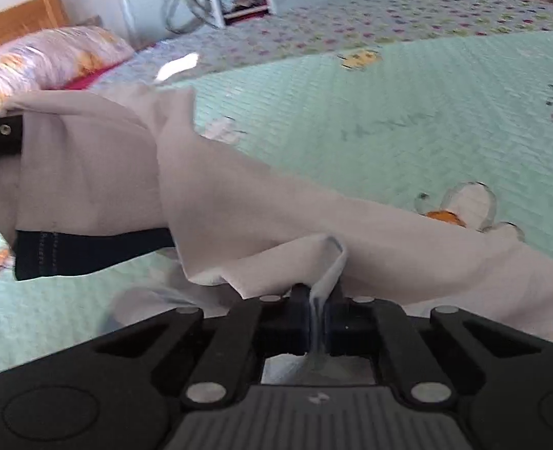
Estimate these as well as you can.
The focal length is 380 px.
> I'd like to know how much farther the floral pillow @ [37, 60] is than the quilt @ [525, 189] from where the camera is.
80.3 centimetres
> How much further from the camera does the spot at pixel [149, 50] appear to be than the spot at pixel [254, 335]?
149.9 centimetres
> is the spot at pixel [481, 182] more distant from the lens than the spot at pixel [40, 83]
no
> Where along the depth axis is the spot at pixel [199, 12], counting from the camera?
220.5 centimetres
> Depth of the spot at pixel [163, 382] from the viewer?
6.7 centimetres
